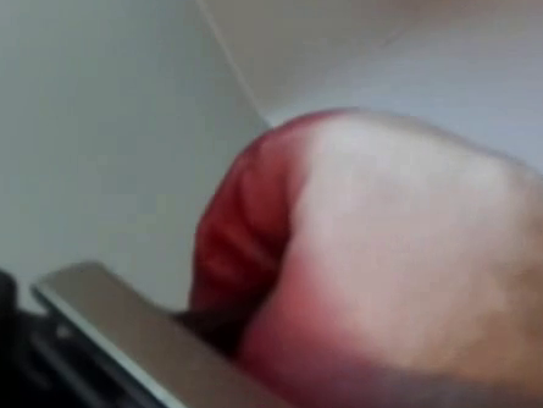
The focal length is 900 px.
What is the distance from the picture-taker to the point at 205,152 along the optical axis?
2.200 ft

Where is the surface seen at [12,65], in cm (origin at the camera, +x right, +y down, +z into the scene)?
(-18.5, -9.9, 62.1)

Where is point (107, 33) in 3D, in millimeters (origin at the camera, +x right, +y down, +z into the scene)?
(-118, -123, 631)

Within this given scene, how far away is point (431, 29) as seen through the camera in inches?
21.24

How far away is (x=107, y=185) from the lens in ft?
2.123

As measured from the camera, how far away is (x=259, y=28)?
52.2 centimetres

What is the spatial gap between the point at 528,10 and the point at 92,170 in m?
0.315

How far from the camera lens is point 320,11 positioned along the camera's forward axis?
1.765 ft

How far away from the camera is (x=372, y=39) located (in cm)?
55.1

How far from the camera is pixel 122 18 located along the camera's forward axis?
24.87 inches

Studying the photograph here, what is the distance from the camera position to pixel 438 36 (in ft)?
1.750

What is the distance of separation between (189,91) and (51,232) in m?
0.145

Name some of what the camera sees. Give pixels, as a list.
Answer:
- plush toy (433, 260)
